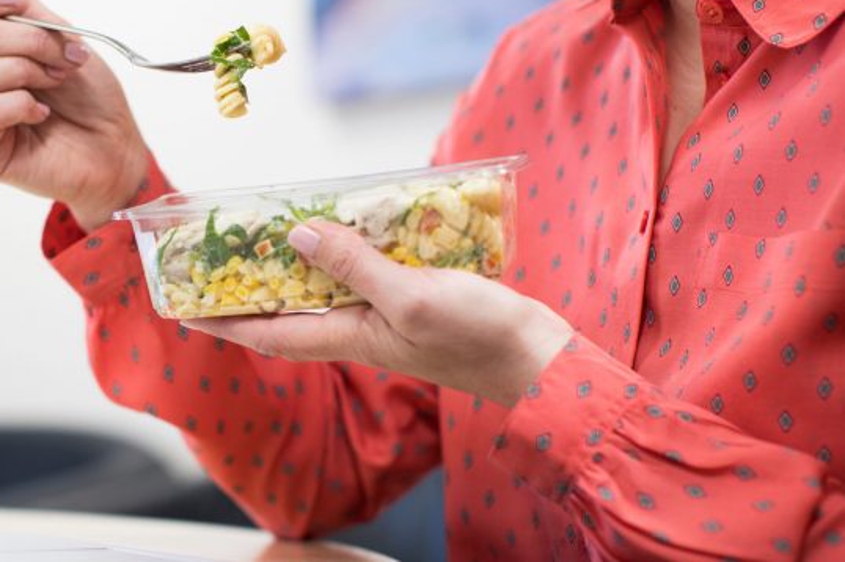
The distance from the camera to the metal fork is 97.6 centimetres.
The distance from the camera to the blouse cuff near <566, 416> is 81.9 centimetres.
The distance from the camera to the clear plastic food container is 85.0 centimetres.
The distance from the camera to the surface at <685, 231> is 94.5 centimetres.
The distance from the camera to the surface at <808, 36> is 90.3 centimetres.
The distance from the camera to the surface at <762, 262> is 89.0 centimetres.
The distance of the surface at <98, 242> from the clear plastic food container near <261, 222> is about 17.5 centimetres.
